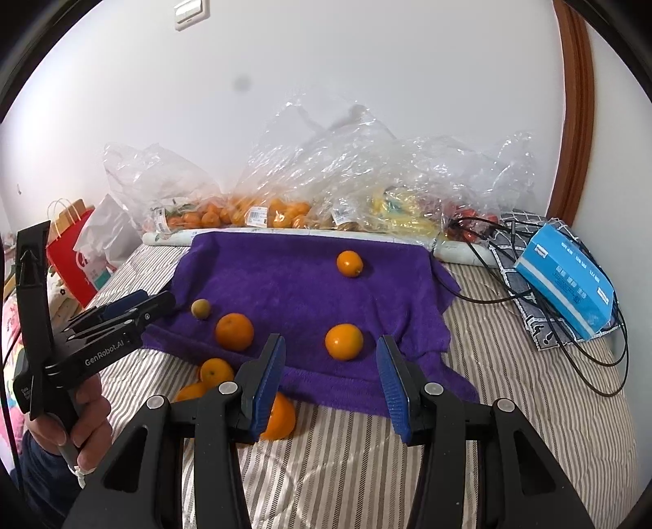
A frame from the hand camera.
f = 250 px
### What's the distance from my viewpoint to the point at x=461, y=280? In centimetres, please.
Somewhere near 31.5 centimetres.

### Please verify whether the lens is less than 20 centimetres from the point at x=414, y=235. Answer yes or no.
no

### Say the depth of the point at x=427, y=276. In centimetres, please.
Close to 27.2 centimetres.

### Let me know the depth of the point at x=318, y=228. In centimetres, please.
The point at x=318, y=228 sits about 39.1 centimetres away.

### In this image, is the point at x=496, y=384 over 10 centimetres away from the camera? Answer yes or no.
yes

